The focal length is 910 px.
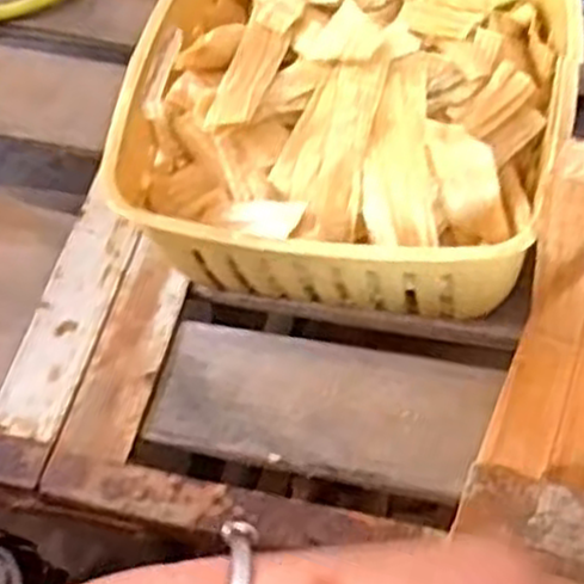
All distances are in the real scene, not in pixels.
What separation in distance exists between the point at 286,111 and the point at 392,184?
62 millimetres

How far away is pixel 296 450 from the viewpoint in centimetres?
38.2

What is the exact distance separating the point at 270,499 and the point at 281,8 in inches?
8.43

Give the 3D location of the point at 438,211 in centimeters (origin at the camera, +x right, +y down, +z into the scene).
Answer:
(5.9, -3.2, 36.1)

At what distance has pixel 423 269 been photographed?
0.348m

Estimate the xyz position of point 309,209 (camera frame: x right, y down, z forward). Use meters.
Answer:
(0.007, -0.033, 0.359)

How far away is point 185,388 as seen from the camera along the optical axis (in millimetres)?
408

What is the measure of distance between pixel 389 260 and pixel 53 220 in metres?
0.195

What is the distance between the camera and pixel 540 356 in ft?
1.193

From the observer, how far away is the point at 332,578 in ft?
0.705

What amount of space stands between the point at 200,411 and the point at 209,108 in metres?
0.131

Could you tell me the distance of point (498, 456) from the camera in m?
0.346

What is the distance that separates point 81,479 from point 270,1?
0.737 ft

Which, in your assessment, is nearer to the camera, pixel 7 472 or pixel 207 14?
pixel 7 472

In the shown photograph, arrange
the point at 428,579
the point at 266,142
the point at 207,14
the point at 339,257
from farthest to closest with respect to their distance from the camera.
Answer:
the point at 207,14, the point at 266,142, the point at 339,257, the point at 428,579

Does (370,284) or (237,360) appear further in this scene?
(237,360)

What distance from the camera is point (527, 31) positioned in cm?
41.1

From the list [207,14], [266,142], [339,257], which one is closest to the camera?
[339,257]

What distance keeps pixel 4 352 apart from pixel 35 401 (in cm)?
3.1

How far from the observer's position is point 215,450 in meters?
0.392

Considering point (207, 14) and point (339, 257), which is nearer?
point (339, 257)

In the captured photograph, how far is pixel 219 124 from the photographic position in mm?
380

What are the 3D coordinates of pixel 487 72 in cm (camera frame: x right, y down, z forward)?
(8.5, -9.6, 39.2)
